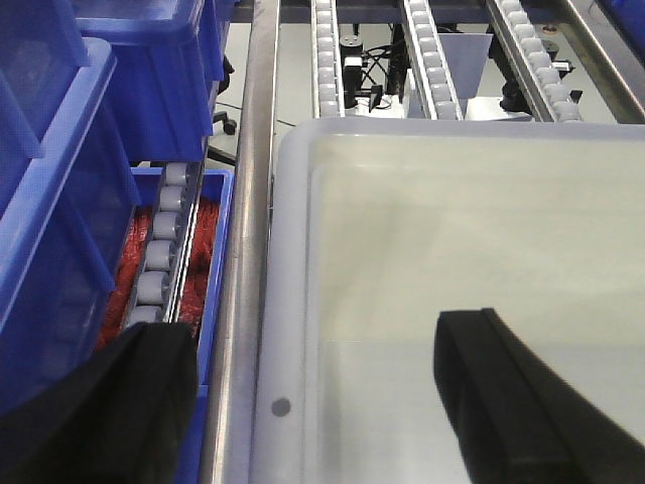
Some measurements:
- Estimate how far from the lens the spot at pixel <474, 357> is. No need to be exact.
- The depth is 4 in.
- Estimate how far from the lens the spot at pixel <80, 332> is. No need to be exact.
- The depth is 16 in.
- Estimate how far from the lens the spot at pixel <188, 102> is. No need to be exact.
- The depth is 21 in.
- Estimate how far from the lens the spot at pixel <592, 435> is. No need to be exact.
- The depth is 3 in.
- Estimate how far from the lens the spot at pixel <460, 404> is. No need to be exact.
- The depth is 4 in.
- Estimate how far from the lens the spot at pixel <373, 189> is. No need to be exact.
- The depth is 12 in.
